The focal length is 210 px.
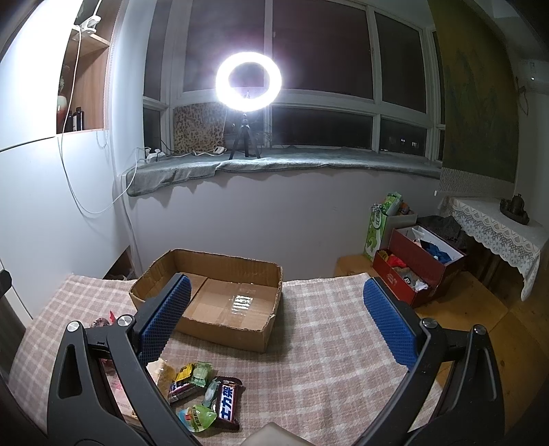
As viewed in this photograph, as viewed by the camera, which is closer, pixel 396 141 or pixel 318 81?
pixel 318 81

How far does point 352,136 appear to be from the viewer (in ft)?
4.946

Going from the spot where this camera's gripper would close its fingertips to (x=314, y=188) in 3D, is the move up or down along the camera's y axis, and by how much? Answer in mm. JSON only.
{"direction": "up", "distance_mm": 148}

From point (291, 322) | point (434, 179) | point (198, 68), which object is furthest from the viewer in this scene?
point (198, 68)

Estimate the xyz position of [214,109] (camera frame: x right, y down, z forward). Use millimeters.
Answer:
(-408, -716, 1244)

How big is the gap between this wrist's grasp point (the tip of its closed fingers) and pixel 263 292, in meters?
0.293

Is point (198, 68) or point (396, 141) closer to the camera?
point (198, 68)

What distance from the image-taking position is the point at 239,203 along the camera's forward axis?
2.615 feet

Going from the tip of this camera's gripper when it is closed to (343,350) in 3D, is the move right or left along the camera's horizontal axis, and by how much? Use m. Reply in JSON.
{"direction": "right", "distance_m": 0.107}

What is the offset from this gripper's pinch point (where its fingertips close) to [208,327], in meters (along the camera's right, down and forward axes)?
(-0.096, 0.121, 0.132)

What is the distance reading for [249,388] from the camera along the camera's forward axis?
0.217 metres

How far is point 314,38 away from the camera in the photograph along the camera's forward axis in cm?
117.8

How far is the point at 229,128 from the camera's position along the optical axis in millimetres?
1297

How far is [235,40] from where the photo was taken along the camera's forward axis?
3.686ft

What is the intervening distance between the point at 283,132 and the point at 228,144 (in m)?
0.411

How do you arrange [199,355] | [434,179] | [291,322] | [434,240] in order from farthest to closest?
1. [434,179]
2. [434,240]
3. [291,322]
4. [199,355]

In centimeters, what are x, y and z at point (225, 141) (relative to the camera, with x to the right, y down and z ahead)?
(-32.6, -49.3, 130.9)

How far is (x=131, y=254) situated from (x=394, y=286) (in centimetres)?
113.9

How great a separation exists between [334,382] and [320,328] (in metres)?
0.108

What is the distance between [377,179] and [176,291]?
2.993 ft

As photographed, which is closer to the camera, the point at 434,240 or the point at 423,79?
the point at 434,240

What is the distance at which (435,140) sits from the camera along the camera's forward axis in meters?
1.523

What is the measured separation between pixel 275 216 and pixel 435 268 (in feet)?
2.116

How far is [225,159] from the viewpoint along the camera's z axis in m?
0.809

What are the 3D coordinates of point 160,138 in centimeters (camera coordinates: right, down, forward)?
(-81.1, -55.5, 126.1)

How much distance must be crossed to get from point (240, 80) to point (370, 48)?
1368mm

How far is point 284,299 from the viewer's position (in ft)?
1.285
